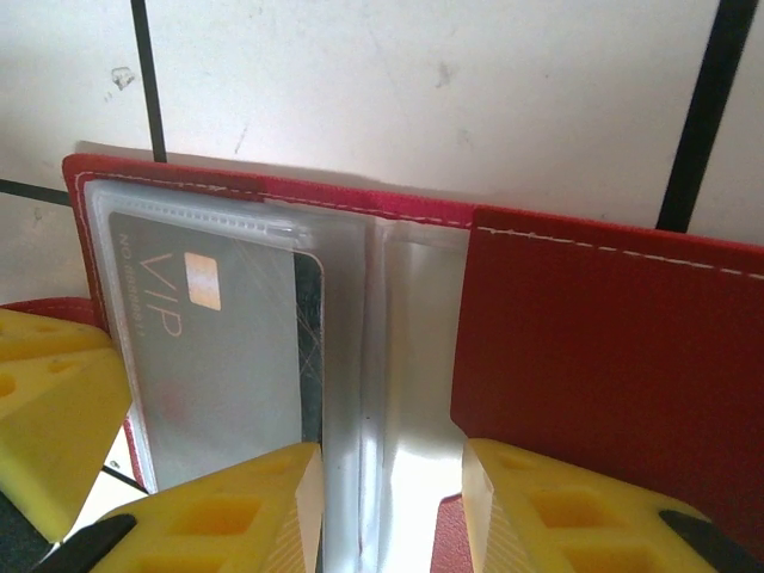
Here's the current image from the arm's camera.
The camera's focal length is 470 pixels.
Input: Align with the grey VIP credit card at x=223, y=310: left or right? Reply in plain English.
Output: I'm going with left.
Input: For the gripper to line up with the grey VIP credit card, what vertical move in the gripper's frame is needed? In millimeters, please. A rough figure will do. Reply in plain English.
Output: Offset is 26 millimeters up.
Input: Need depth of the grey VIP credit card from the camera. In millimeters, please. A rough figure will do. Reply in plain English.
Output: 95 millimeters, roughly.
